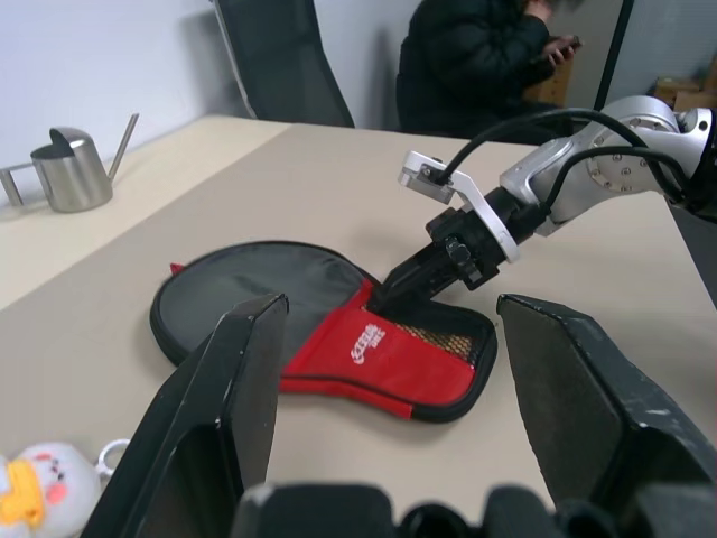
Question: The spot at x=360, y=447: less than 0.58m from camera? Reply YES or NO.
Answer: YES

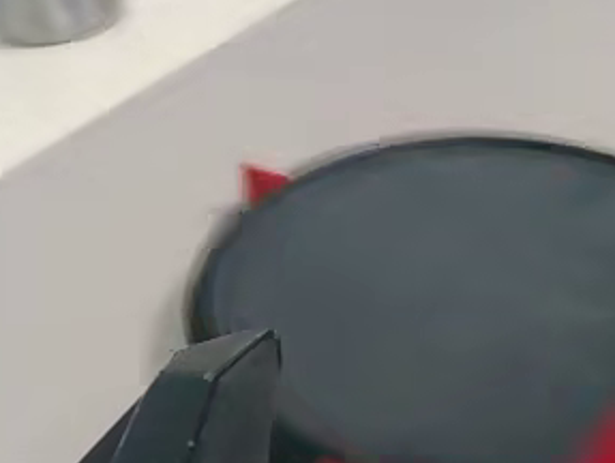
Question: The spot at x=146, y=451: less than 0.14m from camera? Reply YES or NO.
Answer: YES

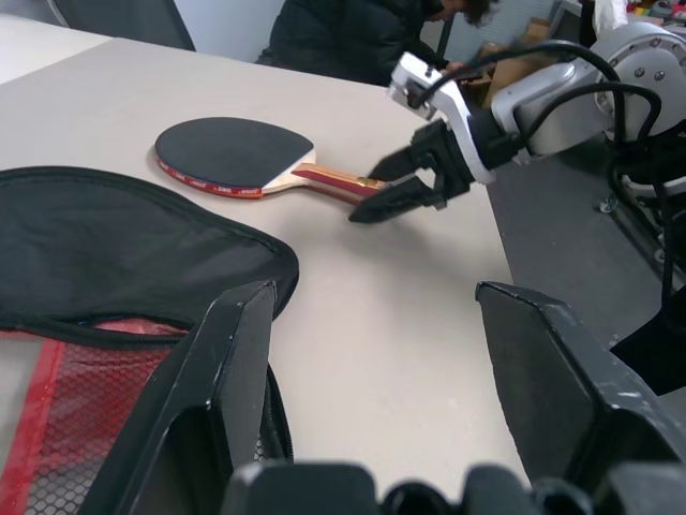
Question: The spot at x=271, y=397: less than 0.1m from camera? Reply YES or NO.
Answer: NO

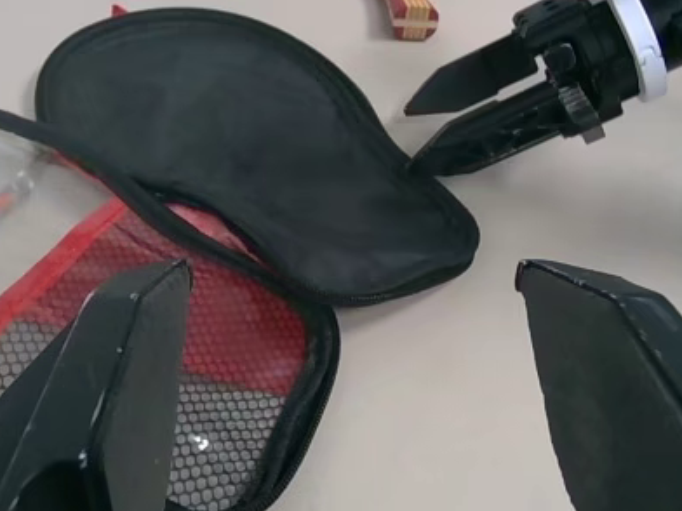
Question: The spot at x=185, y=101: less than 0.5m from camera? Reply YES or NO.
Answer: YES

